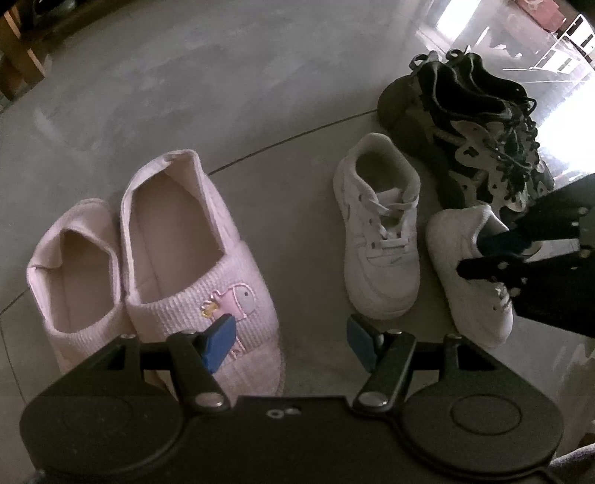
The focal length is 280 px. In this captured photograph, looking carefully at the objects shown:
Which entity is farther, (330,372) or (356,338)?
(330,372)

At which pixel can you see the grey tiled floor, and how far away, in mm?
(185, 93), 261 mm

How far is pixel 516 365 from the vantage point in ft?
0.758

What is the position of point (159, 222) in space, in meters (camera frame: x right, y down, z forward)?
(-0.116, -0.025, 0.218)

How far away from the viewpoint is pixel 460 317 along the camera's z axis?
21.5 cm

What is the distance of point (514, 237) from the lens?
183 mm

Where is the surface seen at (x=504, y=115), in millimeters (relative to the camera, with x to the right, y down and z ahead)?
(186, -121, 169)

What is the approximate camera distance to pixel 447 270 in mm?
214

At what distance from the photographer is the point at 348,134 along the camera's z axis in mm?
264

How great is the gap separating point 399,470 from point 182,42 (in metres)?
0.453

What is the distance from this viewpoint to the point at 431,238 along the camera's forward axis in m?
0.227

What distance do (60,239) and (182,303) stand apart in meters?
0.154

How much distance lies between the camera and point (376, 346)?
0.095 metres

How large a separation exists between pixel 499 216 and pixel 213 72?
14.17 inches

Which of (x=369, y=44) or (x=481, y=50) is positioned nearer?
(x=369, y=44)

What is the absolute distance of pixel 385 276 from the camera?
0.192 metres

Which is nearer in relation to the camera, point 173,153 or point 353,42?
point 173,153

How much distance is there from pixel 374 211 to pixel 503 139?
6.04 inches
